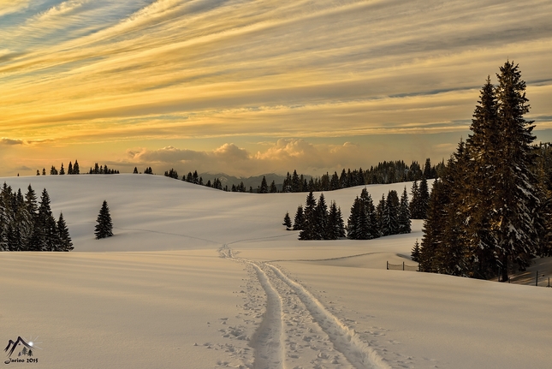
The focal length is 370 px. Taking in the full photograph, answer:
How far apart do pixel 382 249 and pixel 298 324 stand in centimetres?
4021

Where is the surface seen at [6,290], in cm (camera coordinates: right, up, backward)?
(-954, -376, -1299)

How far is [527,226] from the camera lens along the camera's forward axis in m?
29.0

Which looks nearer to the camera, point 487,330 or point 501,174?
point 487,330

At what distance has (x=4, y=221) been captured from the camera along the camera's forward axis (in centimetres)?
6538

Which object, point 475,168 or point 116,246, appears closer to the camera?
point 475,168

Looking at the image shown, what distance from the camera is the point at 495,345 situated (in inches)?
361

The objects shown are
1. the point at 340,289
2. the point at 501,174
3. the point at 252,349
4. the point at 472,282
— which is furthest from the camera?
the point at 501,174

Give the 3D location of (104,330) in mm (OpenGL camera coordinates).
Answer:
(-4125, -3527, -8844)

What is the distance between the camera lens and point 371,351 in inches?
331

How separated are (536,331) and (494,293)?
7.11 m

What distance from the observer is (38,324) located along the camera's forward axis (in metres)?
9.00

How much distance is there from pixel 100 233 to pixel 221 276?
61.7m

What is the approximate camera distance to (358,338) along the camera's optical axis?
9.32 m

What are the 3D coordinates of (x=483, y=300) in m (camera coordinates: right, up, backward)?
(8.52, -4.77, -15.04)

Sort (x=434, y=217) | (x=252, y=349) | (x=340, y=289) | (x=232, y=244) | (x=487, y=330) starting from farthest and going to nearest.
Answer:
(x=232, y=244) > (x=434, y=217) > (x=340, y=289) > (x=487, y=330) > (x=252, y=349)

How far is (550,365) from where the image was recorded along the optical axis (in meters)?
8.07

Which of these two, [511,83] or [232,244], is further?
[232,244]

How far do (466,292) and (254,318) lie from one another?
1142 centimetres

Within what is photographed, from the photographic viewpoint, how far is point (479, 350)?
8805mm

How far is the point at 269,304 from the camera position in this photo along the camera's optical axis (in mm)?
13398

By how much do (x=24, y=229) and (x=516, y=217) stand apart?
74.0 meters

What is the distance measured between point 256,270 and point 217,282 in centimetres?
791
